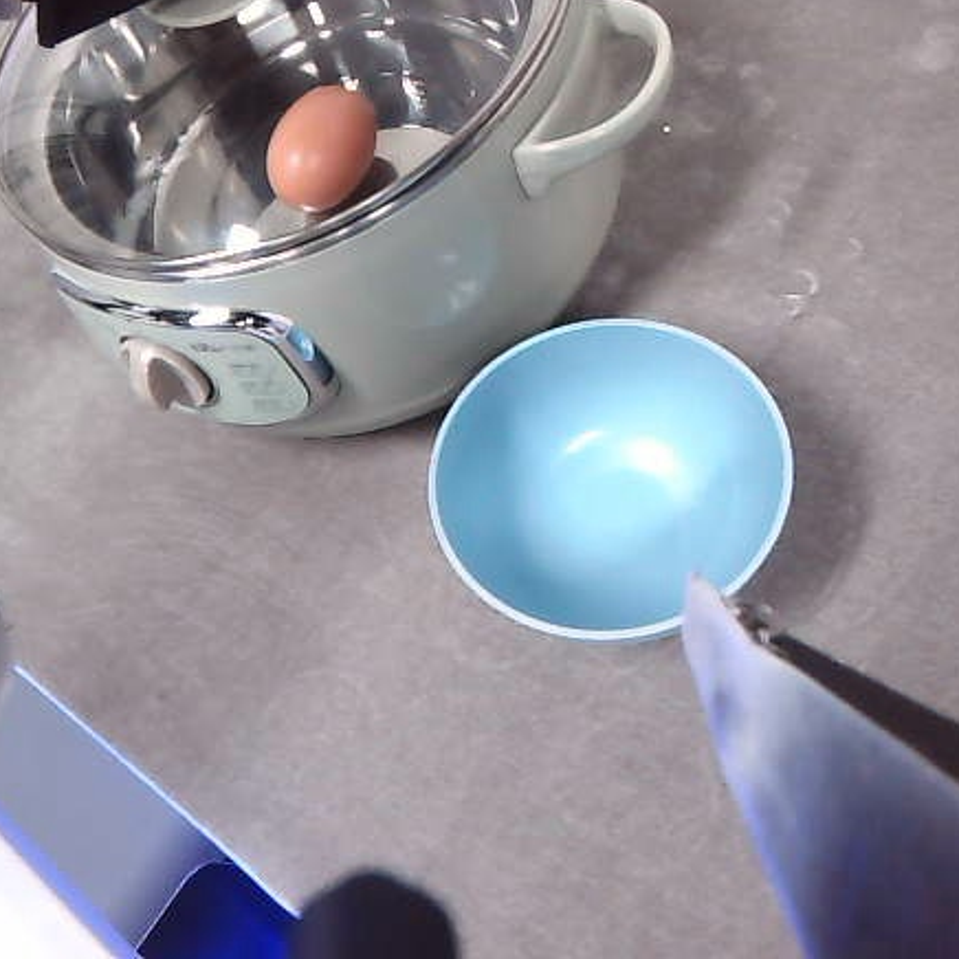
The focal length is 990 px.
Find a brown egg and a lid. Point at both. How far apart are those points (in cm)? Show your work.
Brown egg: pixel (326, 133), depth: about 41.5 cm
Lid: pixel (130, 128), depth: about 45.9 cm
Offset across the image: about 9.3 cm
Depth offset = 45.9 - 41.5 = 4.4 cm
Straight-line distance = sqrt(offset across the image^2 + depth offset^2) = sqrt(9.3^2 + 4.4^2) = 10.3 cm
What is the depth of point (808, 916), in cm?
10.6
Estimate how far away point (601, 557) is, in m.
0.376
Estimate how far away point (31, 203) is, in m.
0.387
